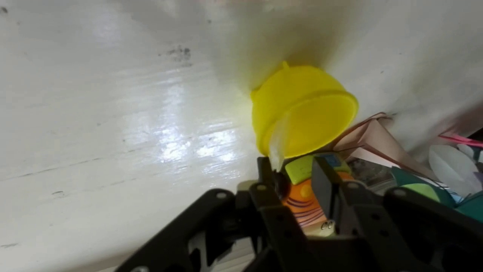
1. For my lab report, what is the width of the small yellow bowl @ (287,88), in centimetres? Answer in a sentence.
Edge to edge, the small yellow bowl @ (287,88) spans 5.2 centimetres.
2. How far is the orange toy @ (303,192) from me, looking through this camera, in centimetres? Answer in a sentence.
From the lens, the orange toy @ (303,192) is about 24.9 centimetres away.
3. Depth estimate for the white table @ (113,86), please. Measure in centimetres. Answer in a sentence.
The white table @ (113,86) appears at a camera distance of 12.7 centimetres.
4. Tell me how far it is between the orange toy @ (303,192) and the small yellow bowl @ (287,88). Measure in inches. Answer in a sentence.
Measured in 3D, the distance from the orange toy @ (303,192) to the small yellow bowl @ (287,88) is 5.5 inches.
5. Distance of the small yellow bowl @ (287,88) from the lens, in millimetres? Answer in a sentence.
The small yellow bowl @ (287,88) lies at roughly 135 millimetres from the camera.
